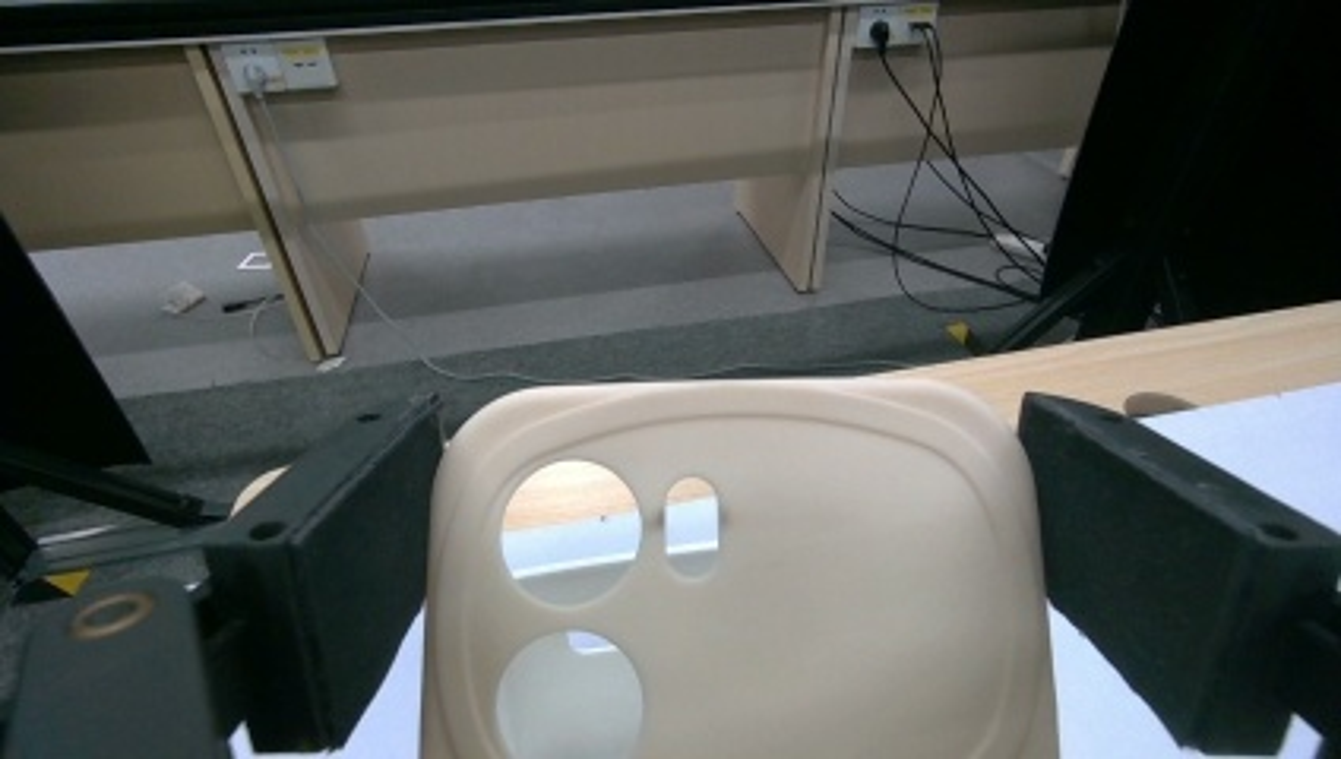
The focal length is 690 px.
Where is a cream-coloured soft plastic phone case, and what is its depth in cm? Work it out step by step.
Position in the image: (849, 643)
Edge pixels: (431, 569), (1038, 569)
Size in pixels = 1038 - 431 = 607 px
True size ~ 7.8 cm
Distance from the camera = focal length * true size / size in pixels = 690 * 7.8 / 607 = 8.9 cm
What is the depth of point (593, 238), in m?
2.102
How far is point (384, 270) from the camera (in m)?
1.971
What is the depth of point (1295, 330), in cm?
48.9
